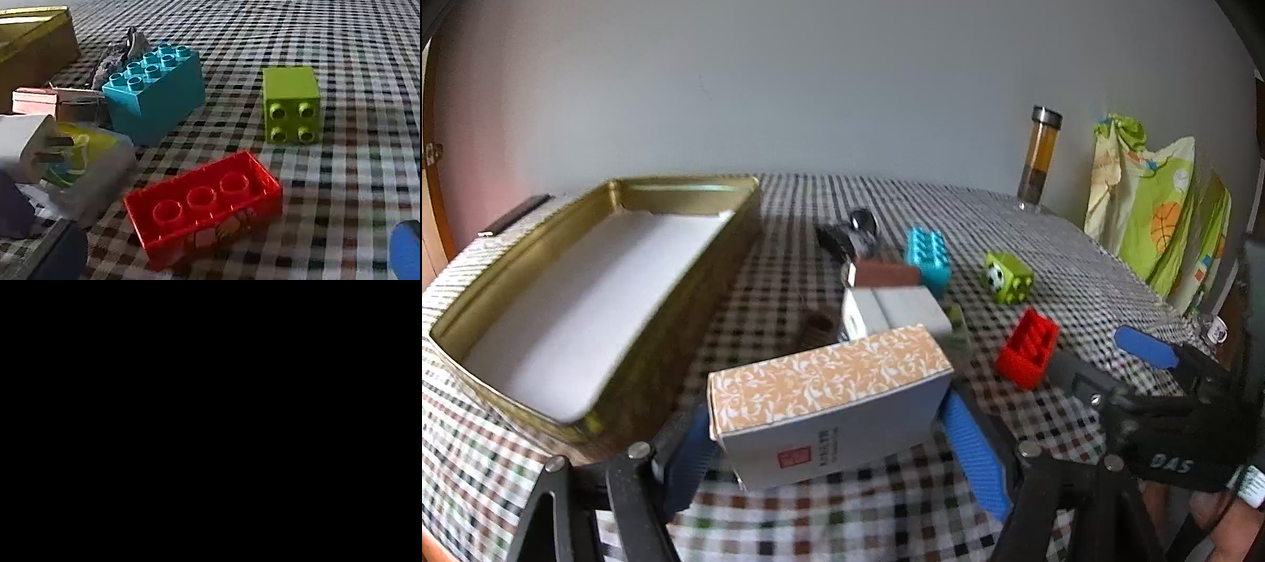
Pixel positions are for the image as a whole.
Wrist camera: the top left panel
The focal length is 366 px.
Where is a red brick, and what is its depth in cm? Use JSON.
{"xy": [204, 210], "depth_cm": 14.1}
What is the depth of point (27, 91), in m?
0.187
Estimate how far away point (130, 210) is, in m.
0.140
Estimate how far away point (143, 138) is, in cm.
21.2
